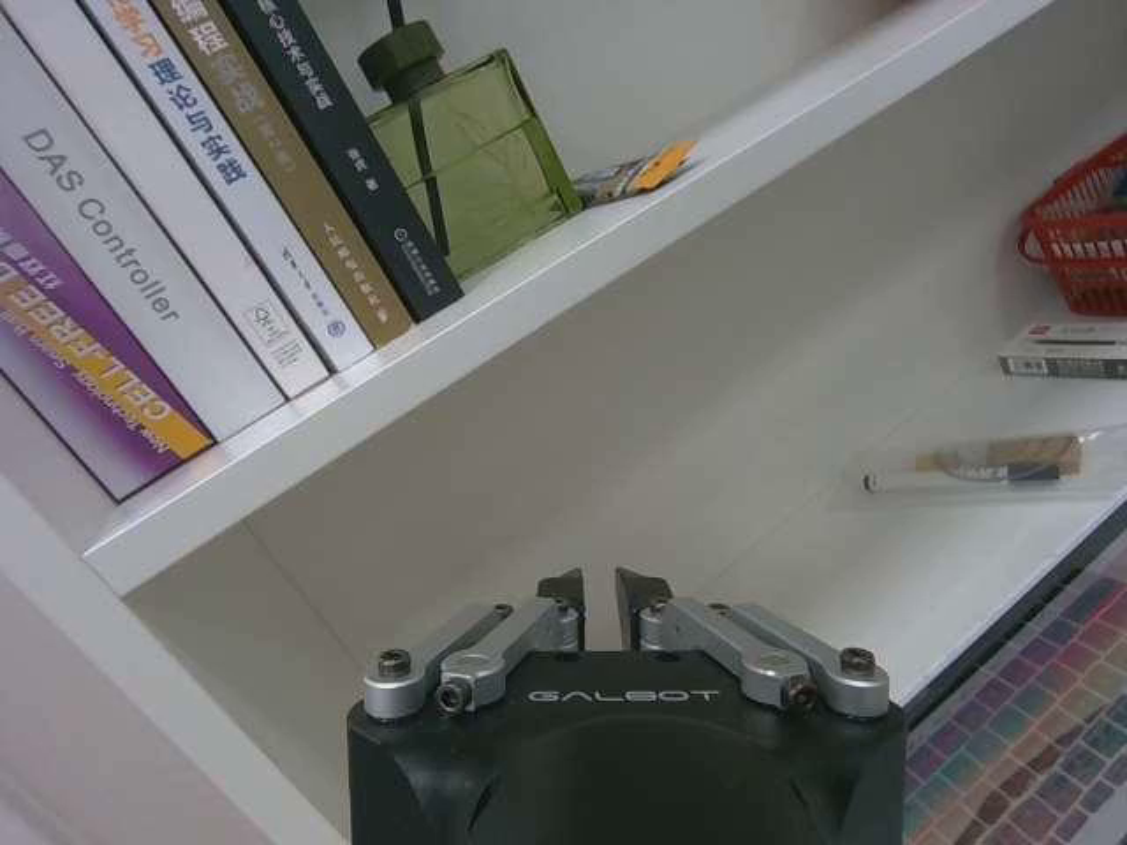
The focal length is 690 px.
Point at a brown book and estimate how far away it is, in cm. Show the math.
Location: (354, 273)
Endpoints: (264, 174), (306, 147)
Apparent size = sqrt((306 - 264)**2 + (174 - 147)**2) = 50 px
True size ~ 1.9 cm
Distance = focal length * true size / apparent size = 690 * 1.9 / 50 = 26.2 cm
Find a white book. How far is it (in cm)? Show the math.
Location: (57, 162)
Endpoints: (74, 257), (144, 206)
Apparent size = sqrt((144 - 74)**2 + (257 - 206)**2) = 87 px
True size ~ 3.1 cm
Distance = focal length * true size / apparent size = 690 * 3.1 / 87 = 24.6 cm
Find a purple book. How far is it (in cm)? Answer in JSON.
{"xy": [73, 356], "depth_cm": 26.0}
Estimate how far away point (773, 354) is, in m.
0.55
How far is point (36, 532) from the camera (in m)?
0.20
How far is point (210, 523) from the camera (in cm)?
22.1
